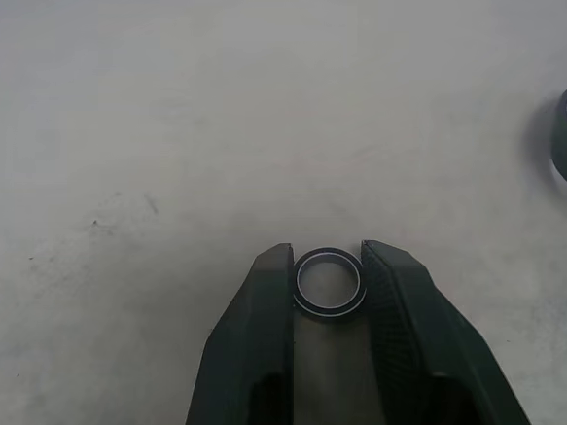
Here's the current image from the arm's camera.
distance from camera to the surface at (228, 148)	13.0 cm
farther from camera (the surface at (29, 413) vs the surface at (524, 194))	The surface at (524, 194)
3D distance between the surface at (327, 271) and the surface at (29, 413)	8.0 cm
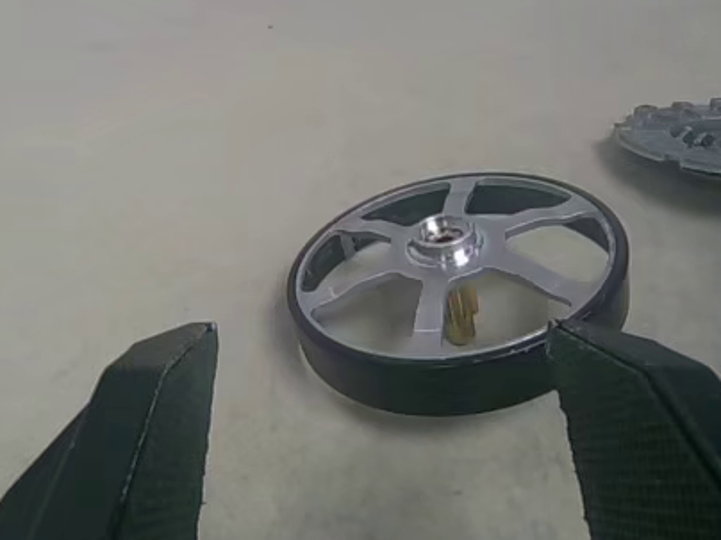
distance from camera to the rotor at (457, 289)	16.8 cm
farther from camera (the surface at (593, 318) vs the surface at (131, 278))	The surface at (131, 278)
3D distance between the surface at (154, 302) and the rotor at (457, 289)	8.5 cm
